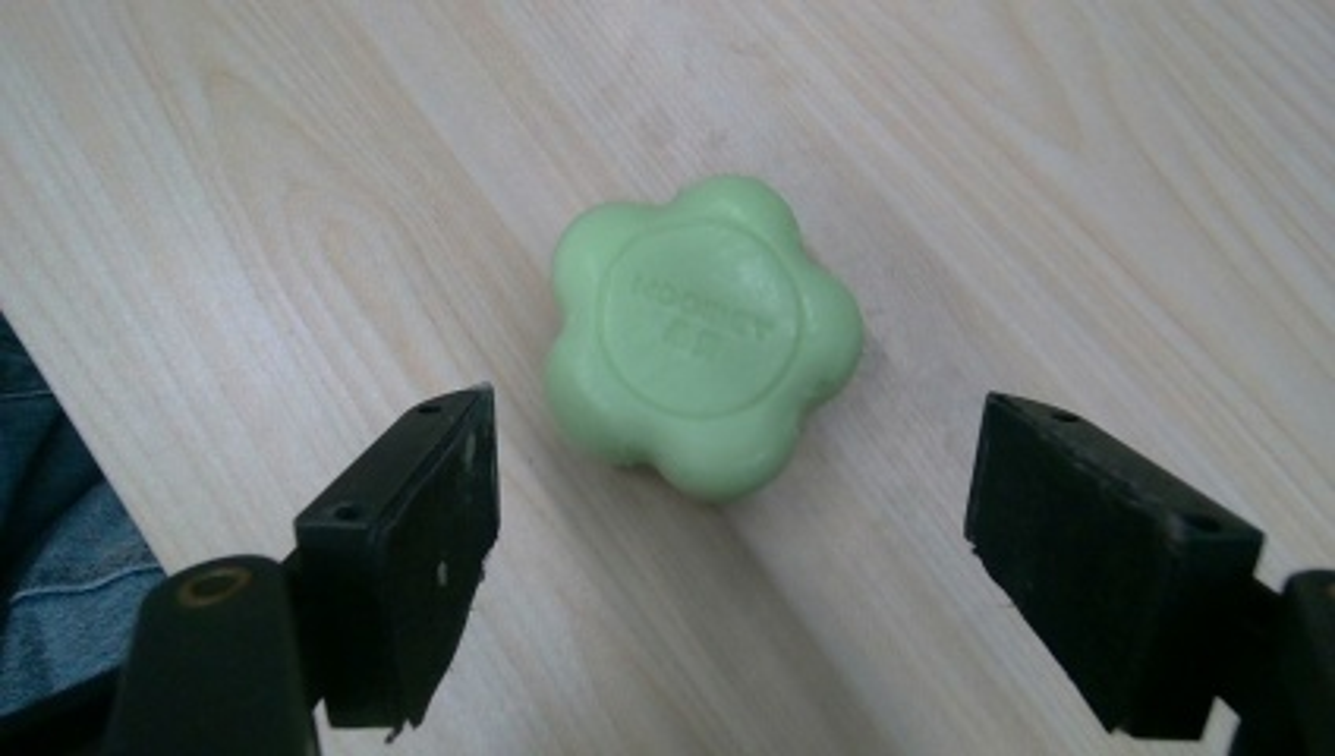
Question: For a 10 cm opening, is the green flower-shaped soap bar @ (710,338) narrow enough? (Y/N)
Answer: Y

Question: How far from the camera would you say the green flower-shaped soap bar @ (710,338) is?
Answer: 128 mm

